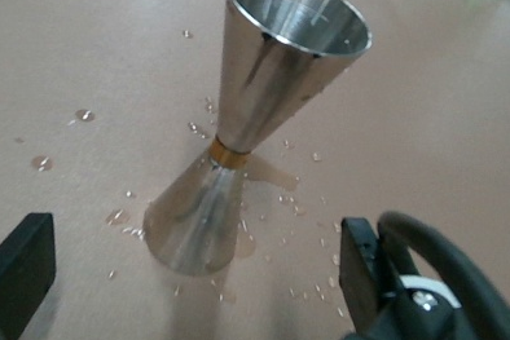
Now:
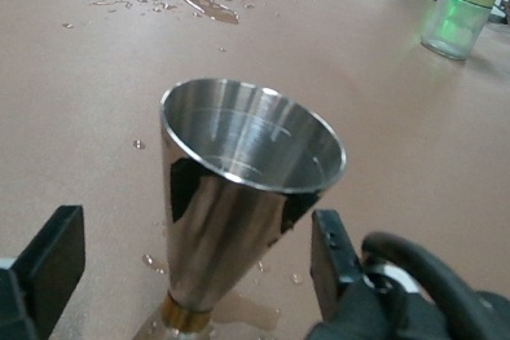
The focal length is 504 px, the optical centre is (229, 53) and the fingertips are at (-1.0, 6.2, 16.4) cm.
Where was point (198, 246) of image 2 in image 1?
[245, 95]
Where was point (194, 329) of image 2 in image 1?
[234, 166]
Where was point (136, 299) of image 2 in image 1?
[182, 153]
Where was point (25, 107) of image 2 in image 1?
out of view
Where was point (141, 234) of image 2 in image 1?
[187, 106]
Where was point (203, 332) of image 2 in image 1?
[241, 172]
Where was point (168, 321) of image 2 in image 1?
[214, 158]
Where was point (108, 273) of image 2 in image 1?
[159, 131]
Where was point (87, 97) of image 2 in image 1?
out of view
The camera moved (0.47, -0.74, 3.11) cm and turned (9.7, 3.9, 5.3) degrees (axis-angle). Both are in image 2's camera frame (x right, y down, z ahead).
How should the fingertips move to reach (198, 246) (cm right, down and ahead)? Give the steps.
In image 1: (245, 95)
Lens distortion: small
With the camera's turn undone = (245, 95) rotated by (-9.7, -3.9, -5.3) degrees = (219, 183)
Shift in y = 183 − 246 = -63 px
Pixels from centre = 183 − 53 = 130 px
Depth = (focal length × move down − pixels from centre × move ahead) ÷ shift = (504 × (-0.74) − 130 × 3.11) ÷ (-63) = (-372.96 − 404.3) ÷ (-63) = -777.26 ÷ (-63) = 12.3 cm
Right of the camera = (x − centre x) × depth ÷ focal length = (198 − 229) × 12.3 ÷ 504 = -0.8 cm
Down from the camera = (y − centre y) × depth ÷ focal length = (246 − 53) × 12.3 ÷ 504 = 4.7 cm
Offset = (right, down, depth) − fingertips = (-0.8, 4.7, 12.3) − (-1.0, 6.2, 16.4) = (0.2, -1.5, -4.1) cm
Between the fingers? no
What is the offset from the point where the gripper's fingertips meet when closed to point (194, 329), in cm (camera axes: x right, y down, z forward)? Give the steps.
In image 1: (234, 166)
Lens distortion: small
With the camera's turn undone = (234, 166) rotated by (-9.7, -3.9, -5.3) degrees = (214, 261)
Shift in y = 261 − 329 = -68 px
Pixels from centre = 261 − 53 = 208 px
Depth = (focal length × move down − pixels from centre × move ahead) ÷ shift = (504 × (-0.74) − 208 × 3.11) ÷ (-68) = (-372.96 − 646.88) ÷ (-68) = -1019.84 ÷ (-68) = 15.0 cm
Right of the camera = (x − centre x) × depth ÷ focal length = (194 − 229) × 15.0 ÷ 504 = -1.0 cm
Down from the camera = (y − centre y) × depth ÷ focal length = (329 − 53) × 15.0 ÷ 504 = 8.2 cm
Offset = (right, down, depth) − fingertips = (-1.0, 8.2, 15.0) − (-1.0, 6.2, 16.4) = (0.0, 2.0, -1.4) cm
Between the fingers? no
